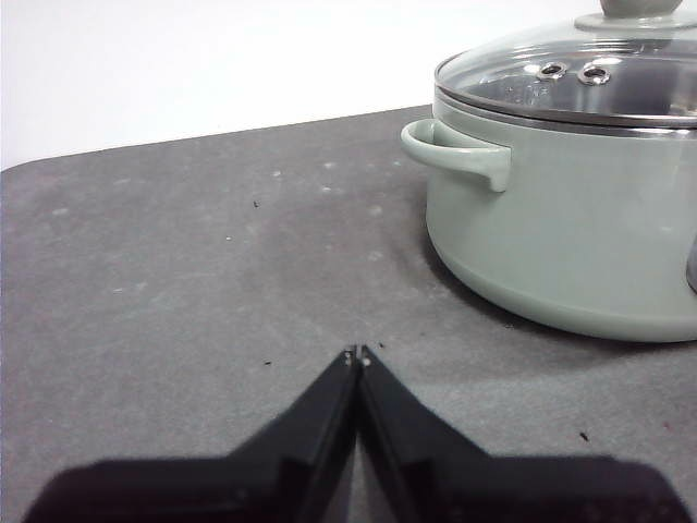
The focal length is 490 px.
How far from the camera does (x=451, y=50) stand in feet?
2.539

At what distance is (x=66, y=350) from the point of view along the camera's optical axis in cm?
33.4

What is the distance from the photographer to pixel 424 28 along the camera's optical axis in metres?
0.747

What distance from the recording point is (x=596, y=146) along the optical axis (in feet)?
0.759

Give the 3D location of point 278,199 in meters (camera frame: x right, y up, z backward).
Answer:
(-0.083, 0.066, -0.522)

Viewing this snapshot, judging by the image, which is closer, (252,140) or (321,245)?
(321,245)

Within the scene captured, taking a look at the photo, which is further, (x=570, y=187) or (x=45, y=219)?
(x=45, y=219)

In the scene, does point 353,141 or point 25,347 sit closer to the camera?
point 25,347

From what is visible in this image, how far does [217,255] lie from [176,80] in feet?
1.254

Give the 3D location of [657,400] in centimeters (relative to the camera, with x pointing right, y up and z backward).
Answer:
(15.8, -7.3, -26.1)

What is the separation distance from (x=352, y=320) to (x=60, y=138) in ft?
1.900

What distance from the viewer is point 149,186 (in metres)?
0.579

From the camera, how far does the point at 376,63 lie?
0.754m

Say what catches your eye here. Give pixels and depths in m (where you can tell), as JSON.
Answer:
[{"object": "lid", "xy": [588, 82]}, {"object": "steamer", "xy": [555, 241], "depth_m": 0.262}]

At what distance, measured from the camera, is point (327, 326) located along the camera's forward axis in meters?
0.336

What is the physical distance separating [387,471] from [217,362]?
249mm

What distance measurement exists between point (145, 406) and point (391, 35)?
64.2 centimetres

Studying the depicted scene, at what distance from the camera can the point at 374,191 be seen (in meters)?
0.519
